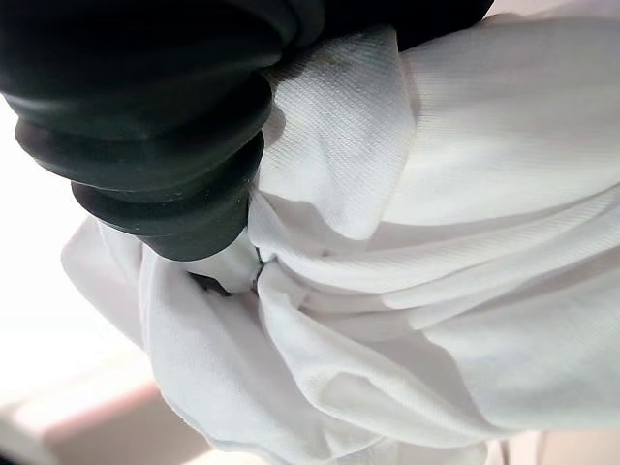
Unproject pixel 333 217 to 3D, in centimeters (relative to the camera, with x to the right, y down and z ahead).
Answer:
(0.9, -0.7, 7.5)

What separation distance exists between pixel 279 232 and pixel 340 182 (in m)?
0.02

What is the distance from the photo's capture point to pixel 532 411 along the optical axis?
8.4 cm

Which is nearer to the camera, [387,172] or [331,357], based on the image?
[387,172]

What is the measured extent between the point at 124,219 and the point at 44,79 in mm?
28

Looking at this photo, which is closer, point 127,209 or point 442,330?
point 127,209

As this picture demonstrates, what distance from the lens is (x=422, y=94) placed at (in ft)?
0.21

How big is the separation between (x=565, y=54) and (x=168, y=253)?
0.10 meters

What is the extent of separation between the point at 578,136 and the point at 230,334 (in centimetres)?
10.1

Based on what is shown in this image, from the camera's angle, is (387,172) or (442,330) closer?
(387,172)

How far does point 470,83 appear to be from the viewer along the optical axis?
6.3 cm

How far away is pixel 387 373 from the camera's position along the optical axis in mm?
87

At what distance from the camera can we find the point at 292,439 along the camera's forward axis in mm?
95

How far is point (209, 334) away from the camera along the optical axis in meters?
0.09

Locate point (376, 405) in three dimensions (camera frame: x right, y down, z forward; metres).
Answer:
(0.023, 0.048, 0.091)

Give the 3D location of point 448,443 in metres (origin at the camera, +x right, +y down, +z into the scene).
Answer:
(0.045, 0.060, 0.093)

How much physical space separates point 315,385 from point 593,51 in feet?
0.35

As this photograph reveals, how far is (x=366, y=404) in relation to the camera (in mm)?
90

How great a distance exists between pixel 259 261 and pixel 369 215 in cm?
3.8

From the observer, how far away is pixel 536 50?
0.216ft

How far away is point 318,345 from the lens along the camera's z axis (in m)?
0.09
